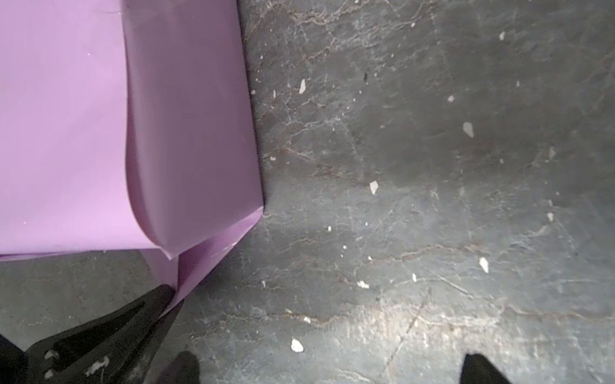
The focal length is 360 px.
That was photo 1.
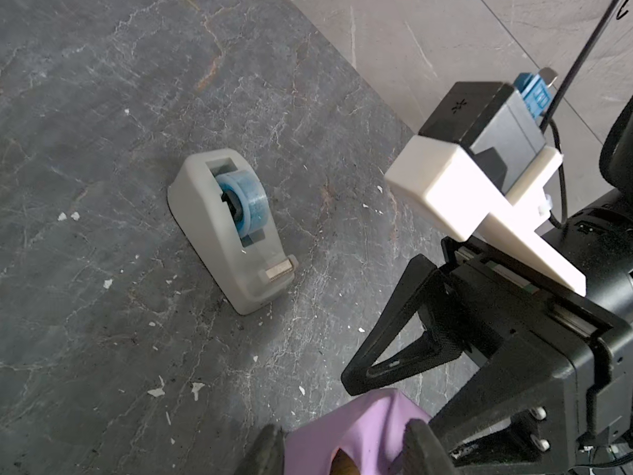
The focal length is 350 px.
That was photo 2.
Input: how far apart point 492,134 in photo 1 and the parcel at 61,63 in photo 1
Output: Estimated: 7.3 inches.
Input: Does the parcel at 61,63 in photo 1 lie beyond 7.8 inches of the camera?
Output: No.
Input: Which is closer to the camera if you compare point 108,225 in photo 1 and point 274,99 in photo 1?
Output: That's point 108,225 in photo 1.
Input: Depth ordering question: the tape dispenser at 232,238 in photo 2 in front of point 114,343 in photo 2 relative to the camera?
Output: No.
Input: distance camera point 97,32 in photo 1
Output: Estimated at 5.8 inches.
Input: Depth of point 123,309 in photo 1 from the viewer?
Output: 9.1 inches from the camera.
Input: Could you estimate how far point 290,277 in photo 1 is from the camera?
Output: Roughly 8.2 inches from the viewpoint.
